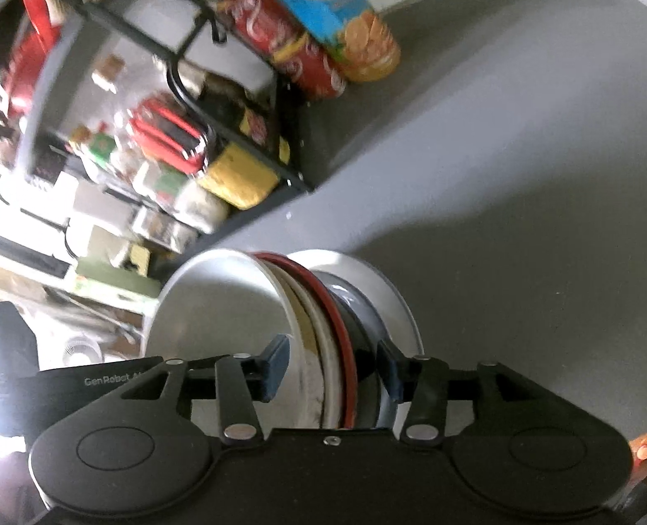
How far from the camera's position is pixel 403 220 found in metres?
0.259

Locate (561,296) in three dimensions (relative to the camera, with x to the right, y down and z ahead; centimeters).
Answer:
(16.7, 2.3, 16.8)

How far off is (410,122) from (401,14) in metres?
0.174

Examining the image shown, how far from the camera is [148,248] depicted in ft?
1.427

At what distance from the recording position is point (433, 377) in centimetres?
7.9

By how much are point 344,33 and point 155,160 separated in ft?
0.845

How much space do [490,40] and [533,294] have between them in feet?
0.976

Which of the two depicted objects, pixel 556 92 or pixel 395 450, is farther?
pixel 556 92

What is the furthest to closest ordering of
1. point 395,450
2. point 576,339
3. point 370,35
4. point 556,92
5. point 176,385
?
point 370,35
point 556,92
point 576,339
point 176,385
point 395,450

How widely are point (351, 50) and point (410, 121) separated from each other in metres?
0.106

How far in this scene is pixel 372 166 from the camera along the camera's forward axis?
29.5 cm

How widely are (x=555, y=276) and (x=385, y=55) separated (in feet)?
0.950

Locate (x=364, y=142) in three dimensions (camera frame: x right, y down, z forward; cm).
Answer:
(4.3, -12.9, 31.0)

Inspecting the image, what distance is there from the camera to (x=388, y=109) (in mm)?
304

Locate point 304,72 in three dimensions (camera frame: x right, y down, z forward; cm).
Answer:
(-2.5, -23.0, 32.0)

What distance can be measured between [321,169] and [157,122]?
18.5 cm

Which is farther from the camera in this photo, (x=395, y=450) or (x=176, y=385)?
(x=176, y=385)

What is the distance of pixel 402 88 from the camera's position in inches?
11.90

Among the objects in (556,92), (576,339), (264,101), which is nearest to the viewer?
(576,339)

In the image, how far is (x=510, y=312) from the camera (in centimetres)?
18.8

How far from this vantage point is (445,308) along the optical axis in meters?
0.218

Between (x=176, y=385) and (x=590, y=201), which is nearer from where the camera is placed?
(x=176, y=385)

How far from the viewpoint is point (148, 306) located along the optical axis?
0.502 meters
